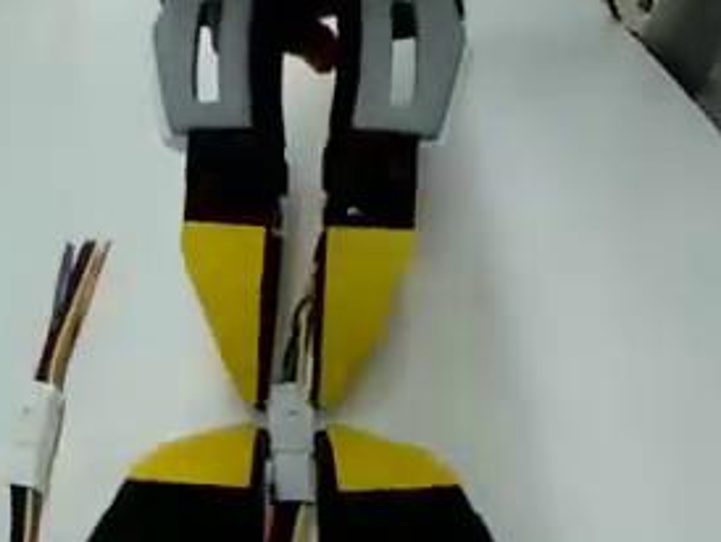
> distance from camera to the spot at pixel (217, 140)? A rough figure will do. Reply in plain English.
Close to 12 centimetres.
> Is the distance from the camera to the spot at pixel (522, 222) greater than the distance to the spot at pixel (467, 353)? Write 1 for yes and 0 for no.
1
> Compute the depth of the spot at pixel (627, 356) in camera coordinates. A rough figure will do. Reply in plain English.
16 centimetres.
> How far does the camera sit from the spot at pixel (109, 303)? A rough figure will do. Reply in plain English.
Looks like 17 centimetres.
> What distance is the spot at pixel (85, 493) from the camera at? A rough figure will do. Reply in plain English.
Somewhere near 13 centimetres.
> How far is the spot at pixel (274, 380) from me, looking through this camera? A rough figure will do. Reply in plain English.
Close to 15 centimetres.
